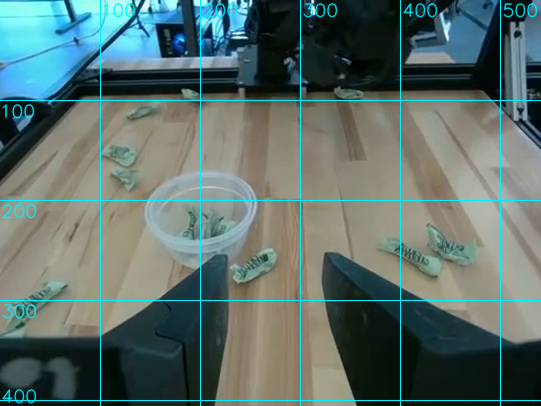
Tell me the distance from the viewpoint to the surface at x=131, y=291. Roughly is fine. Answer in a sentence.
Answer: The depth is 33 centimeters.
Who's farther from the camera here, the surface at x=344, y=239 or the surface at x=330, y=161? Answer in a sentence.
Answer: The more distant is the surface at x=330, y=161.
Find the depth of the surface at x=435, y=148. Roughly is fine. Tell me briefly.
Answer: Roughly 52 centimeters.
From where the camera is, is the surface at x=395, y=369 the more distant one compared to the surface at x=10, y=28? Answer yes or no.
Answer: No
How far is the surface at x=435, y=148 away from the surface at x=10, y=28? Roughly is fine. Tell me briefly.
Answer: approx 520 centimeters
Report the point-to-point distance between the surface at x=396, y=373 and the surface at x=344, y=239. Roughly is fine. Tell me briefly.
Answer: Just about 32 centimeters.
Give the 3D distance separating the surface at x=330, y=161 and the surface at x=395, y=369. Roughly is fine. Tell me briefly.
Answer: ~44 centimeters
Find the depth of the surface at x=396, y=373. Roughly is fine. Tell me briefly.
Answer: Around 7 centimeters.
